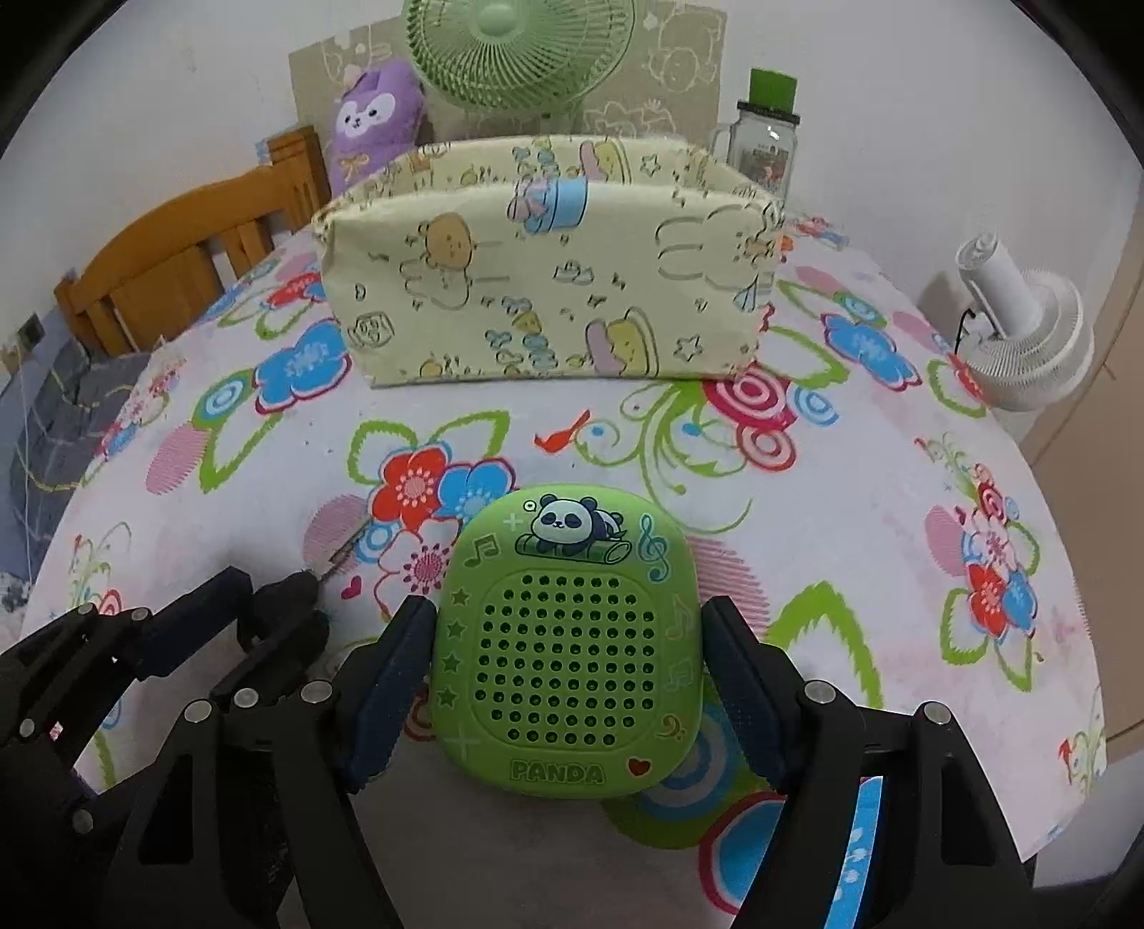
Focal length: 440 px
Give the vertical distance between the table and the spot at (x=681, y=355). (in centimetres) 2.0 centimetres
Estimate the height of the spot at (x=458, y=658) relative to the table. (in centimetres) 2.5 centimetres
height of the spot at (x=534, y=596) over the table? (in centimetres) 2.7 centimetres
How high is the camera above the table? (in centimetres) 13.8 centimetres
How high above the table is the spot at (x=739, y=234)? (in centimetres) 8.3 centimetres
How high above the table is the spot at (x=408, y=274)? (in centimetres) 6.5 centimetres
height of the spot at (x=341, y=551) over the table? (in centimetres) 0.0 centimetres
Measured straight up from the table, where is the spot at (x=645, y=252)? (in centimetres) 7.1 centimetres
